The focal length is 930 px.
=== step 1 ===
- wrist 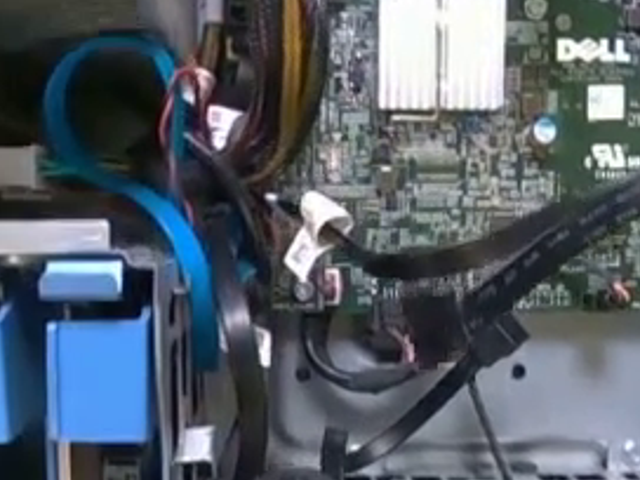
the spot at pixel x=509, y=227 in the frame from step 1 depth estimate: 33.1 centimeters
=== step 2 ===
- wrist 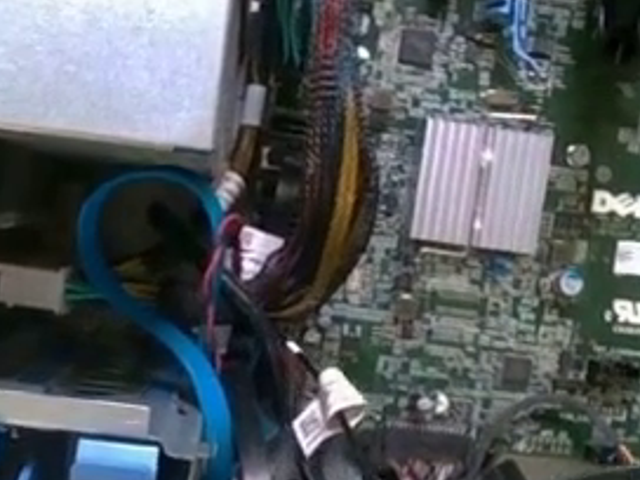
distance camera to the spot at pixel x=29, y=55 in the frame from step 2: 16.8 centimeters
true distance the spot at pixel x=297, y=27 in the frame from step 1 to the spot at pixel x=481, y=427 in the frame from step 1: 17.0 centimeters
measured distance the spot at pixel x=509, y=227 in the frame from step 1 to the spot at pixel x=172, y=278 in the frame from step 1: 14.8 centimeters
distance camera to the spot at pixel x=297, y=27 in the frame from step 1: 25.6 centimeters
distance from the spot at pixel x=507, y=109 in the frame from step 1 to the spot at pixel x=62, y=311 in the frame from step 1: 19.1 centimeters
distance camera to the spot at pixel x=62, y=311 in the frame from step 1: 20.1 centimeters
